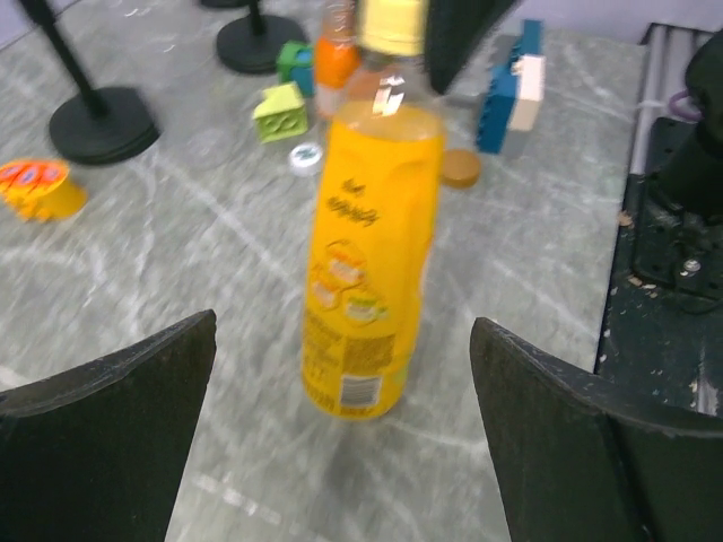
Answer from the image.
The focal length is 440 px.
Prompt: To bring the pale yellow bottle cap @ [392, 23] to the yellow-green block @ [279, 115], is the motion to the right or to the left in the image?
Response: Left

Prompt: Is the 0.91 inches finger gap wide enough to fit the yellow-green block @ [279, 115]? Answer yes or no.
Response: No

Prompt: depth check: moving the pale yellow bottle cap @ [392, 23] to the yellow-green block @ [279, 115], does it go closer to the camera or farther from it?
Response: Farther

